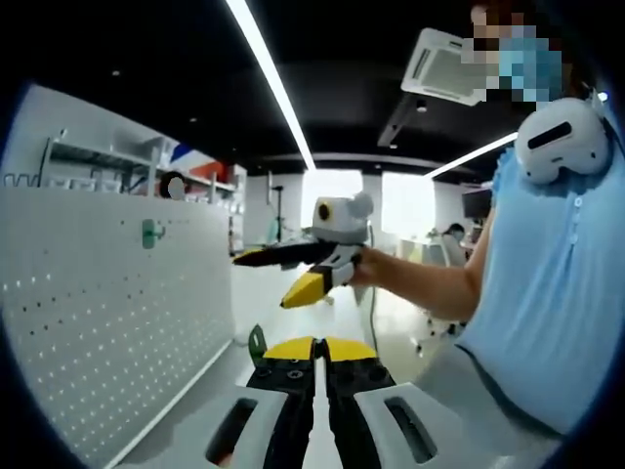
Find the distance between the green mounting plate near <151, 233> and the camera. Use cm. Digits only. 24.7
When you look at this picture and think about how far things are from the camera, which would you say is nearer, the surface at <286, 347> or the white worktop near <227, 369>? surface at <286, 347>
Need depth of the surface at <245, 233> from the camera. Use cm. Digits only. 476.0
